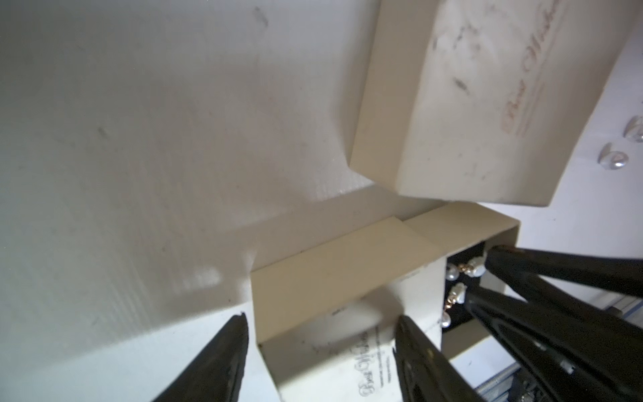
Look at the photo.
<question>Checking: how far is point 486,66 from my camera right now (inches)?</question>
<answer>About 2.7 inches</answer>
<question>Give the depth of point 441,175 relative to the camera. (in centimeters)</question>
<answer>About 7.6 centimeters</answer>
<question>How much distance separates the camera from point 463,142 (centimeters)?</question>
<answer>About 7.5 centimeters</answer>
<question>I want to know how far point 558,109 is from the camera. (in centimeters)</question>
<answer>About 8.6 centimeters</answer>
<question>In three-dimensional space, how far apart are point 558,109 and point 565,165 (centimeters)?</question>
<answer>About 2.7 centimeters</answer>
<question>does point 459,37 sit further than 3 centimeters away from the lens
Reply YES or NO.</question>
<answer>YES</answer>
